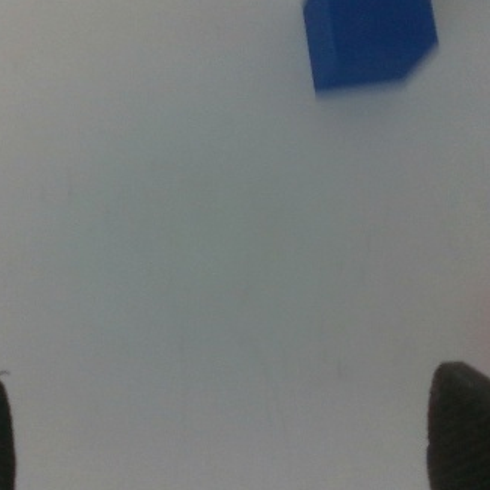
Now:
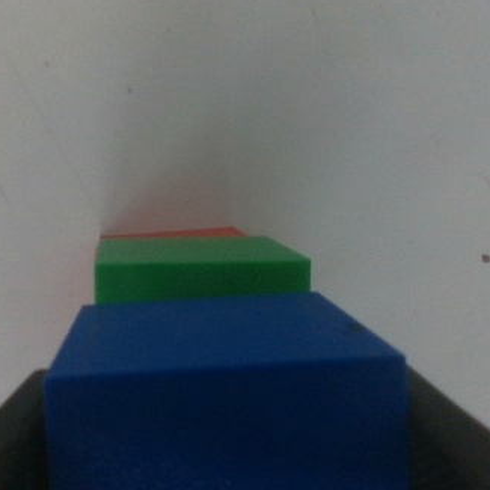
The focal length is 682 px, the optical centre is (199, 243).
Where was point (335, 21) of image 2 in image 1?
out of view
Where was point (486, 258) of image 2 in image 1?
out of view
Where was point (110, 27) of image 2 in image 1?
out of view
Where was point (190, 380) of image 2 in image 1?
moved
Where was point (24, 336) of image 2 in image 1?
[472, 339]
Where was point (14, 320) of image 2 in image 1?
[465, 327]
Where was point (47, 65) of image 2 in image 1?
[488, 159]
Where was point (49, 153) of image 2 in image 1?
[488, 214]
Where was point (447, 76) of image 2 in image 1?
out of view
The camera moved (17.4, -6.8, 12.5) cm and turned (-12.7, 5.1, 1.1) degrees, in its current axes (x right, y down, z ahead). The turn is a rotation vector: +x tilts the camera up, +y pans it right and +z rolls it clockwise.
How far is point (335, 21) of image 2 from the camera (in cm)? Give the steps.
Same point in image 1: out of view, so can't triangulate
Estimated depth ~ 24.8 cm
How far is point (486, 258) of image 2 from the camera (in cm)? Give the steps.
Same point in image 1: out of view, so can't triangulate
Estimated depth ~ 26.5 cm
